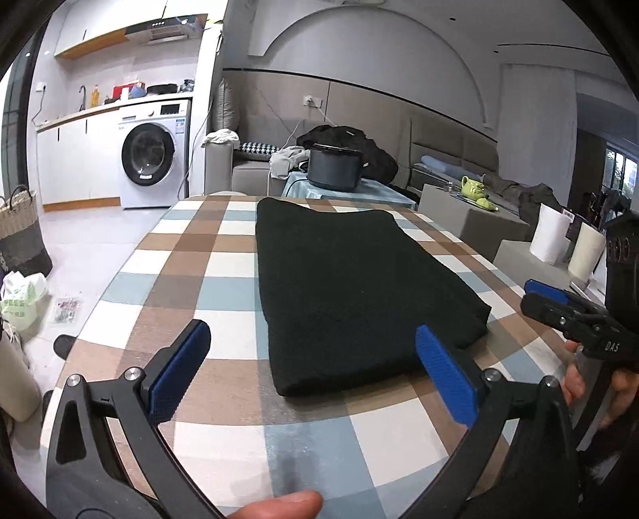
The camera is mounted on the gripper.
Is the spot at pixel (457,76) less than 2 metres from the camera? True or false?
false
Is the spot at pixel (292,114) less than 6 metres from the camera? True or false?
true
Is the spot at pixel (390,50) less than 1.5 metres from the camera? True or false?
false
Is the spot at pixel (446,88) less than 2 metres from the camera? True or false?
false
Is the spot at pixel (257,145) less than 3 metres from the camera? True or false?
true
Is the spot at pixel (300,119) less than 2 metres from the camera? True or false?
false
